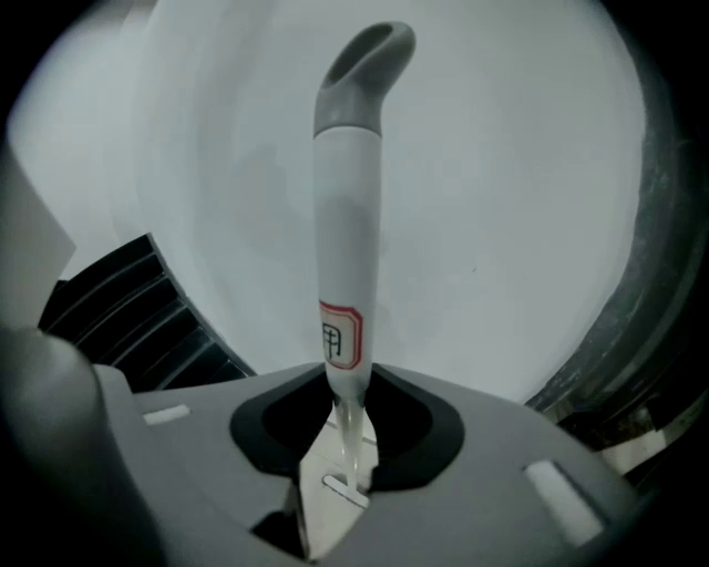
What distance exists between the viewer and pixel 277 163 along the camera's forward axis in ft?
0.482

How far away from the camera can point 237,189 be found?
18.8 centimetres

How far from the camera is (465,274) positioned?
0.121m

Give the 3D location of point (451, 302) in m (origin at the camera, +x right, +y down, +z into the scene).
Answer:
(0.085, 0.019, 0.135)

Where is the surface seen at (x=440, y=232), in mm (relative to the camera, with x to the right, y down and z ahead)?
(65, -38, 117)

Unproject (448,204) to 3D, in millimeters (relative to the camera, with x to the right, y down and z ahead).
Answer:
(67, -56, 106)

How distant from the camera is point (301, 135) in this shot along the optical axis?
0.124 meters

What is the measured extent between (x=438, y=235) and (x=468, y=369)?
15.0cm

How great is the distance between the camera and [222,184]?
19.8cm

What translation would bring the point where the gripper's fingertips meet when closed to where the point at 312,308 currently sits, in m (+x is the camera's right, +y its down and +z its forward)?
(-0.048, -0.018, 0.108)

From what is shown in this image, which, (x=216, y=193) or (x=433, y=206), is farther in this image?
(x=216, y=193)

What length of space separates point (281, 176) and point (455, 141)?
0.162 metres

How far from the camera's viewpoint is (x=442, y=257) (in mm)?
124

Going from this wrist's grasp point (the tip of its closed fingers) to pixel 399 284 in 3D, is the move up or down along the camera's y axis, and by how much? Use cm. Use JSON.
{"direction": "up", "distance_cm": 5.1}

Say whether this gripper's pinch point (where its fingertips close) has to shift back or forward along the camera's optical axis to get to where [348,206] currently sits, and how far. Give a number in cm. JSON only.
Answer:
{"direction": "back", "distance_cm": 5.4}

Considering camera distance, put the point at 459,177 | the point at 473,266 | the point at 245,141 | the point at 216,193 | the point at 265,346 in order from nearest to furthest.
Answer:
1. the point at 459,177
2. the point at 473,266
3. the point at 245,141
4. the point at 216,193
5. the point at 265,346

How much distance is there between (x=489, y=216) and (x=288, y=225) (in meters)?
0.188

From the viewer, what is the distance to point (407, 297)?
151 millimetres

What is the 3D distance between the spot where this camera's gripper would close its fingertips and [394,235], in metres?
0.103

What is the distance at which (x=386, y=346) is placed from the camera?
0.188m

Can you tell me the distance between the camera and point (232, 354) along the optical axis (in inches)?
24.68

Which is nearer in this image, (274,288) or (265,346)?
(274,288)

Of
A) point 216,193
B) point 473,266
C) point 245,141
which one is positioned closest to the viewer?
point 473,266

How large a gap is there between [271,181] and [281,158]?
1.11 inches

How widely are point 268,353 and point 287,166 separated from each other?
408mm

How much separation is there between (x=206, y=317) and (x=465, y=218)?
93.4 cm

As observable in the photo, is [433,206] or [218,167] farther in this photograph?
[218,167]
